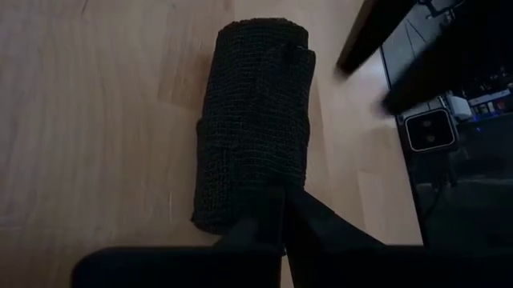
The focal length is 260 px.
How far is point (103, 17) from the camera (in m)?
0.112
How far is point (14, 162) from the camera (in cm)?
8.1
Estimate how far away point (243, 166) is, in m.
0.108
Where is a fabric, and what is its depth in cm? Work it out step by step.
Pixel: (253, 125)
Opposite edges: (199, 122), (309, 130)
Size in pixels = sqrt((309 - 199)^2 + (130 - 122)^2) = 110 px
True size: about 5.2 cm
Distance = focal length * true size / size in pixels = 260 * 5.2 / 110 = 12.3 cm
